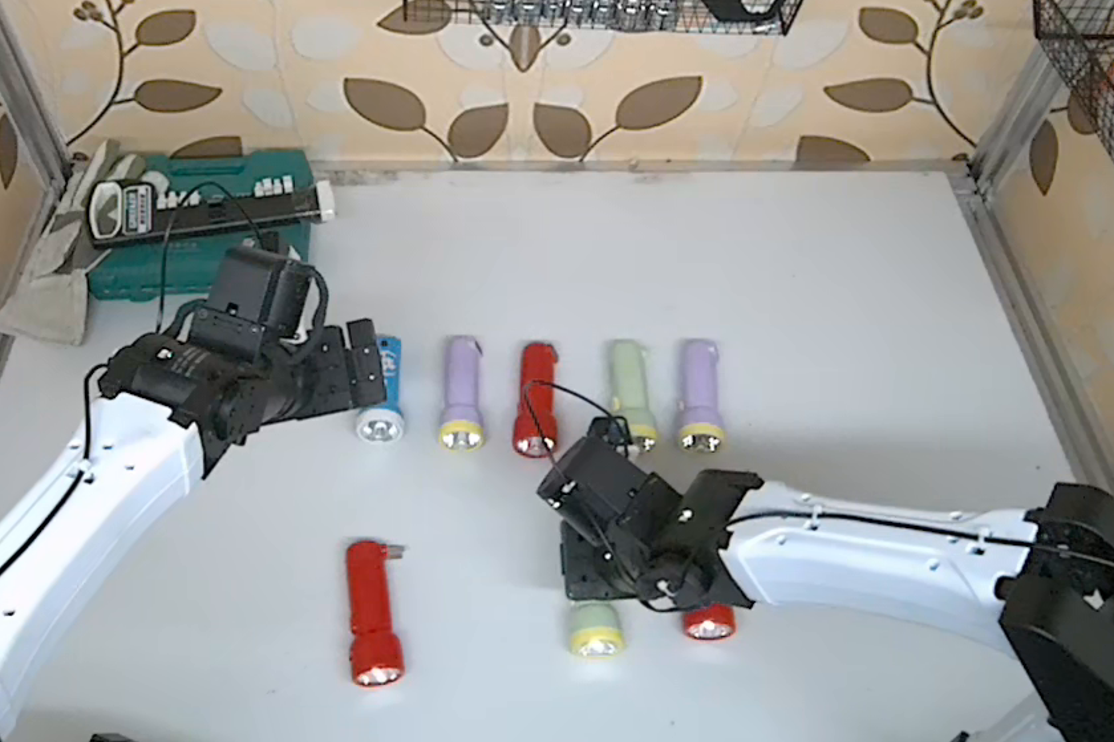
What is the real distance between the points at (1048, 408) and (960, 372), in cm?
9.6
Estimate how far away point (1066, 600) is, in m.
0.453
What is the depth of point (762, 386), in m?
1.017
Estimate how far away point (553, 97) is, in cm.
117.8
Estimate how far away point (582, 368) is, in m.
1.030
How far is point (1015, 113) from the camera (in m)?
1.174
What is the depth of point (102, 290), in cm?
107.3
